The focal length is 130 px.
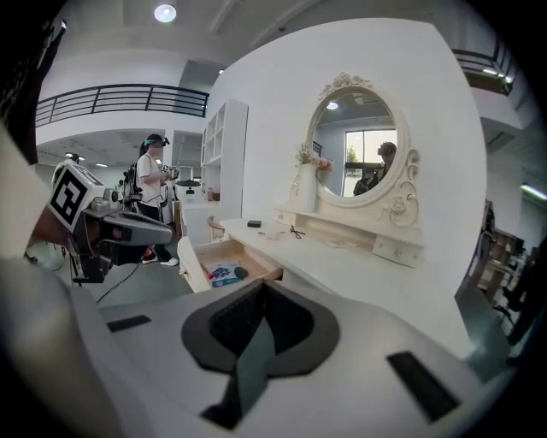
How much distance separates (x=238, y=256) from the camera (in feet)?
2.005

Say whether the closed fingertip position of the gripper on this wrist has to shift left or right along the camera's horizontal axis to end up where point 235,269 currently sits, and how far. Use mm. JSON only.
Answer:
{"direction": "left", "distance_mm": 130}

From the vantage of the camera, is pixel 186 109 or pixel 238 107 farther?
pixel 186 109

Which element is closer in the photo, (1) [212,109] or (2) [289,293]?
(2) [289,293]

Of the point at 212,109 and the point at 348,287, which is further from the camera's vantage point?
the point at 212,109

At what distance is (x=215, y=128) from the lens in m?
1.238

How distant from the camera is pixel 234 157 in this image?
4.028ft

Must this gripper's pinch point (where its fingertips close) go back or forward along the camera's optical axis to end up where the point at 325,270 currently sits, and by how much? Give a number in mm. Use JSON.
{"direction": "forward", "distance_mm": 209}

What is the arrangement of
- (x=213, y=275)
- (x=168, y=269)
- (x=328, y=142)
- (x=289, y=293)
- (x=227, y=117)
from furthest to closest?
1. (x=168, y=269)
2. (x=227, y=117)
3. (x=328, y=142)
4. (x=213, y=275)
5. (x=289, y=293)

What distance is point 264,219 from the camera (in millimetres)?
795

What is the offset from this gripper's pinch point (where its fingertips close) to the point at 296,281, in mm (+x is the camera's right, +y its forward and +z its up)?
(81, 221, -117)

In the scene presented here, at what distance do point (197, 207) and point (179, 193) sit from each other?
1429 mm

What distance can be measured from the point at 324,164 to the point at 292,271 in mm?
556

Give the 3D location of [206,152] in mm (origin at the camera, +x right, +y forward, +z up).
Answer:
(-868, 1572, 916)

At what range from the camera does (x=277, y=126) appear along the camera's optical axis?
34.13 inches

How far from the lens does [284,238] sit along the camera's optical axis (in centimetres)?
52.0

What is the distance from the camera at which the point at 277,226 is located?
0.675 m

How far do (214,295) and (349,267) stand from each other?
376mm

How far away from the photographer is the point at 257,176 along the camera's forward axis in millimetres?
1127

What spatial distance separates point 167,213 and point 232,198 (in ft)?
6.151

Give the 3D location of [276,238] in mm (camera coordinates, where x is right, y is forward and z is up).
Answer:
(29, 509, -78)

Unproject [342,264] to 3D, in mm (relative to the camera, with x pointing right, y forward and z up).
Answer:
(215, 338, -135)

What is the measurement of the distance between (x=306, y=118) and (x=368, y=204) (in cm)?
62.5

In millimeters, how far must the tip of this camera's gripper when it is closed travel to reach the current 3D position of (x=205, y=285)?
250

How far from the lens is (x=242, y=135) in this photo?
121.4cm

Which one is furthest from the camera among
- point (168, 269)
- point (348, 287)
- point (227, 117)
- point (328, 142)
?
point (168, 269)

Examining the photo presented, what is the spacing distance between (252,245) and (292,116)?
87.7 cm
